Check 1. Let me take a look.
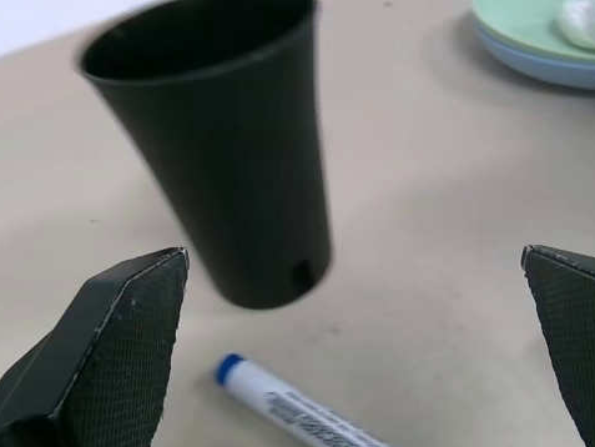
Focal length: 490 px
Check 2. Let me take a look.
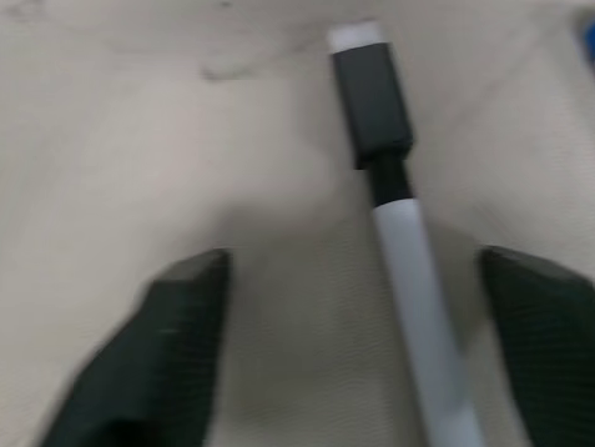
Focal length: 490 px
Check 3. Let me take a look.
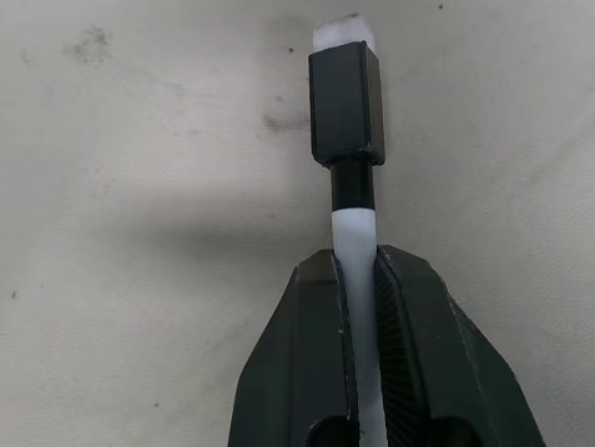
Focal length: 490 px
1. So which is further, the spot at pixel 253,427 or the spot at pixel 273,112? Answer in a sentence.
In terms of distance to the camera, between the spot at pixel 253,427 and the spot at pixel 273,112 the larger belongs to the spot at pixel 273,112.
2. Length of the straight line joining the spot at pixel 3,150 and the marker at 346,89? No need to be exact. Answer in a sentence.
The vector from the spot at pixel 3,150 to the marker at 346,89 has a length of 9 cm.
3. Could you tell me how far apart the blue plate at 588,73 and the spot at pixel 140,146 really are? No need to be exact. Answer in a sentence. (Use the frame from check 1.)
As the crow flies, the blue plate at 588,73 to the spot at pixel 140,146 is 24 cm.
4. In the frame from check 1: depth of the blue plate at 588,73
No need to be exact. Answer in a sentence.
The camera sees the blue plate at 588,73 at a depth of 26 cm.
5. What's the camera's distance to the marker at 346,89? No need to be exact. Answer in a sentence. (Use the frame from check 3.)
The depth of the marker at 346,89 is 10 cm.
